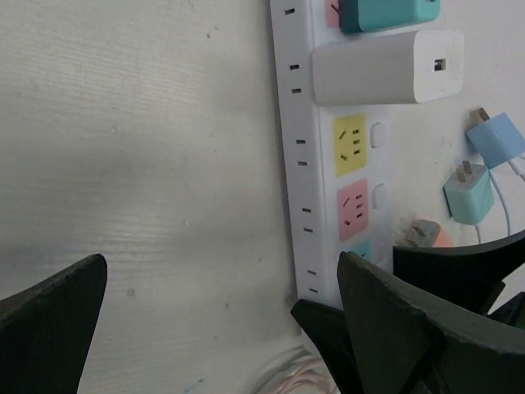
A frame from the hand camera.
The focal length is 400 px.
**If the image were wrongly displayed as its mirror image, which way would one look from the long white power strip to find the white charger plug, left or right?**
left

**To swap the white charger plug and the long white power strip, which way should someone at the camera slide the long white power strip, right or left?**
right

